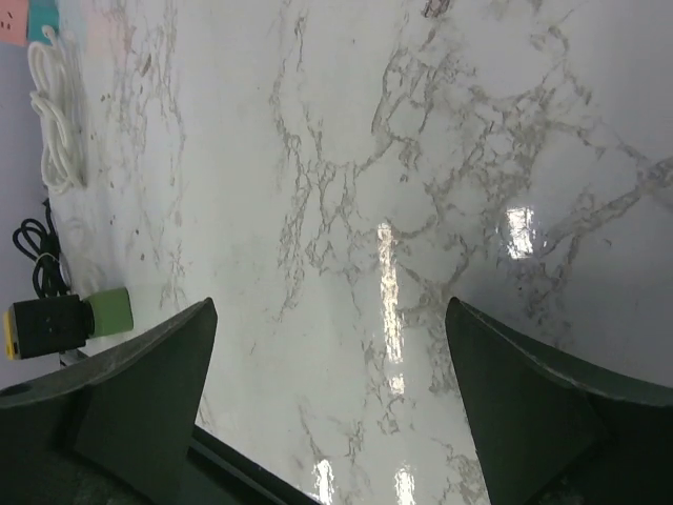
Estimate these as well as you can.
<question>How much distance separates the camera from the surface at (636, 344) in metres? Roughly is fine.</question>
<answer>About 0.11 metres from the camera.</answer>
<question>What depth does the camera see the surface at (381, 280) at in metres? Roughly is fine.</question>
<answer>Depth: 0.18 metres.</answer>
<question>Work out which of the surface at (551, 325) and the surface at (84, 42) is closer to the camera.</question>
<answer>The surface at (551, 325), it seems.</answer>
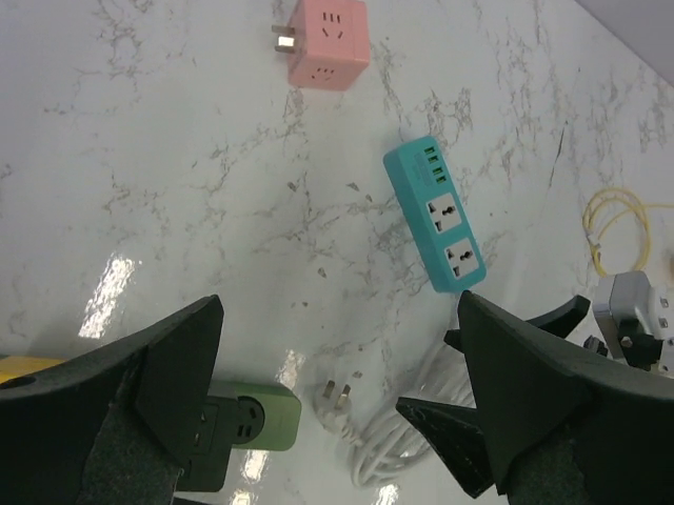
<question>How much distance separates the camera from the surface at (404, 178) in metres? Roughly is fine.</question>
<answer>About 0.40 metres from the camera.</answer>
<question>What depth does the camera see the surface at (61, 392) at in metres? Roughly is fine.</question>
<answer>Depth: 0.07 metres.</answer>
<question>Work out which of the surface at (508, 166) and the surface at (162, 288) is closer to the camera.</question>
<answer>The surface at (162, 288), it seems.</answer>
